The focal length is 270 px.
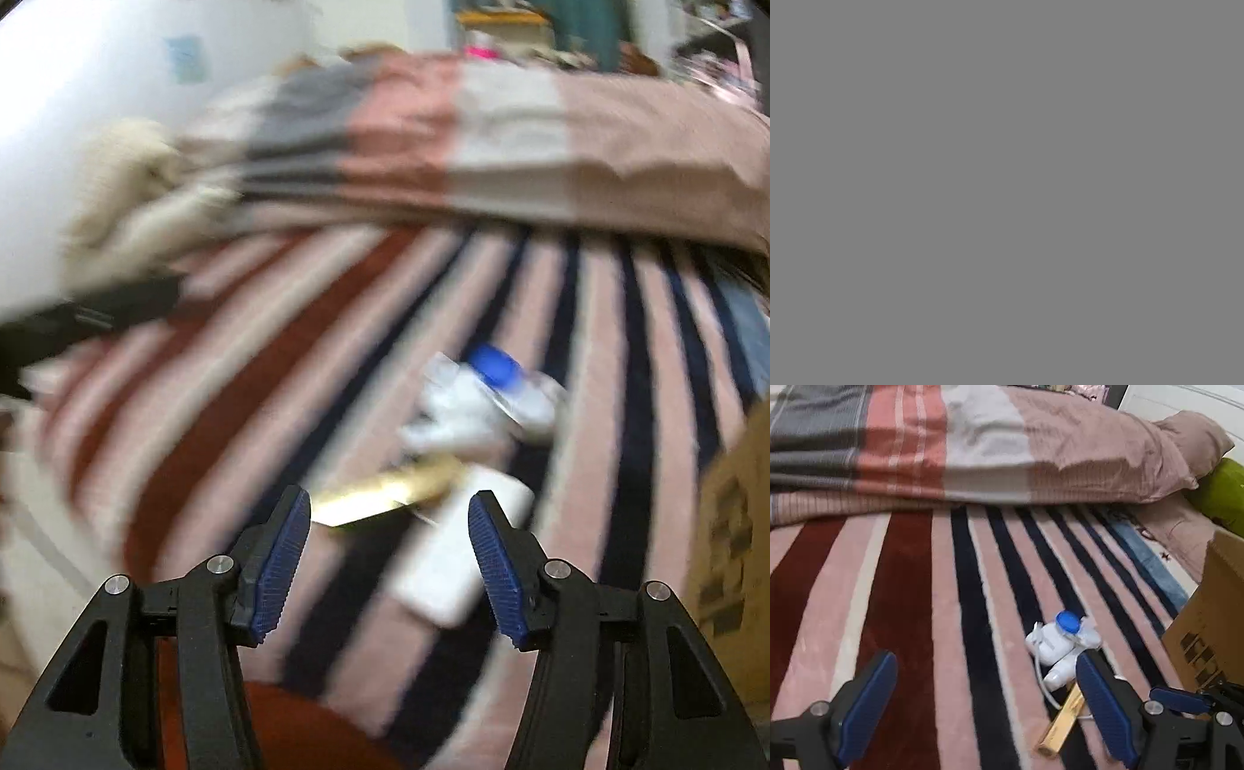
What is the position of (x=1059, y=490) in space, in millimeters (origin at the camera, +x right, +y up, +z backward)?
(105, 171, -515)

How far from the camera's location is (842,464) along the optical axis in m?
0.354

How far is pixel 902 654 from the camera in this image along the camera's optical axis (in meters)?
0.239

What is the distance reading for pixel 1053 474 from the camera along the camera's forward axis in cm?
49.6

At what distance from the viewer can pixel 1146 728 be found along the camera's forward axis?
6.7cm

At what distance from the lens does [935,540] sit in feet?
1.316

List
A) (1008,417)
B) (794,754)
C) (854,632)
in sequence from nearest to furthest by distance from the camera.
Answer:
(794,754) < (854,632) < (1008,417)

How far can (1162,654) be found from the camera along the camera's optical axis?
1.042 feet

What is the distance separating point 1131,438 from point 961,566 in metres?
0.495

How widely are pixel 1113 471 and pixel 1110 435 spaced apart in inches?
3.54

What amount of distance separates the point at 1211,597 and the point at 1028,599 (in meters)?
0.232

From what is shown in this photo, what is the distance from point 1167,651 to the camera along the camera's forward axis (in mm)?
322

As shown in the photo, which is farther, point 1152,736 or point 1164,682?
point 1164,682

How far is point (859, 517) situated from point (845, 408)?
0.716 ft

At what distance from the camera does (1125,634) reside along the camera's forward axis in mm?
332

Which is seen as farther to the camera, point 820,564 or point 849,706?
point 820,564

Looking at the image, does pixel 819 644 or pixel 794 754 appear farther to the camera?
pixel 819 644

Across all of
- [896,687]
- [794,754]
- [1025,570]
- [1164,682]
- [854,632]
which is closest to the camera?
[794,754]

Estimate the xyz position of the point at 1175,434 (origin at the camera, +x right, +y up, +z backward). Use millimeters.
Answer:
(448, 370, -544)

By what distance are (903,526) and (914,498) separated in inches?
2.39

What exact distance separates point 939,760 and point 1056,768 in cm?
9.7

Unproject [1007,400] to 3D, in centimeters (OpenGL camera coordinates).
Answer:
(0.7, 38.3, -50.6)

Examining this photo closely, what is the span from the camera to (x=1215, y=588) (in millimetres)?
242
